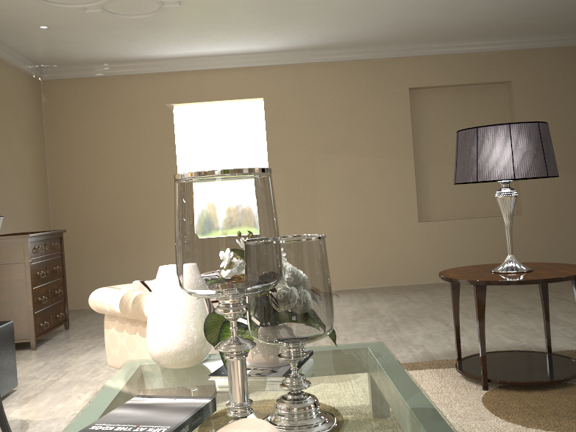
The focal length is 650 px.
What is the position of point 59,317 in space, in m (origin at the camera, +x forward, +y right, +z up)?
(5.12, -1.80, -0.80)

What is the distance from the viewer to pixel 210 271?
143cm

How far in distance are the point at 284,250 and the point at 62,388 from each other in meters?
2.34

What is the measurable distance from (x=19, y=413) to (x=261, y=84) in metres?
4.11

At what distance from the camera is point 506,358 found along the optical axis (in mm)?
3260

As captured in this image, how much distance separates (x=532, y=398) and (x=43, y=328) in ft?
11.3

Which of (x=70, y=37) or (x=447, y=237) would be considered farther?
(x=447, y=237)

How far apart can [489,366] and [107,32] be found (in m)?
3.86

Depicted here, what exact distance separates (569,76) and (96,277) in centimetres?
508

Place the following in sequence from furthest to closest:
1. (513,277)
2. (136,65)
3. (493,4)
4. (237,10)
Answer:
(136,65), (493,4), (237,10), (513,277)

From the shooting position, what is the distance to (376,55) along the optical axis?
6.39 metres

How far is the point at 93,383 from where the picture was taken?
140 inches

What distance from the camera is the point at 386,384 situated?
5591mm

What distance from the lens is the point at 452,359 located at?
11.4 ft

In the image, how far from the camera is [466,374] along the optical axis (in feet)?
9.94

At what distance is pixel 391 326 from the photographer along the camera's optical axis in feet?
14.8

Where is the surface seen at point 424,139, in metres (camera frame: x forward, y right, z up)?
(6.59, 1.38, 0.77)

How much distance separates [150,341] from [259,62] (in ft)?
14.4

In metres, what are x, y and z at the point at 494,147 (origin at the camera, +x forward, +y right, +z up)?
(2.91, 0.92, 0.31)

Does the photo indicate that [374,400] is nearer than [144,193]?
Yes

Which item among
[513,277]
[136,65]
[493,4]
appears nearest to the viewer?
[513,277]

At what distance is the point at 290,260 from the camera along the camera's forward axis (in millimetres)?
1660

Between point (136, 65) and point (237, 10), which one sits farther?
point (136, 65)
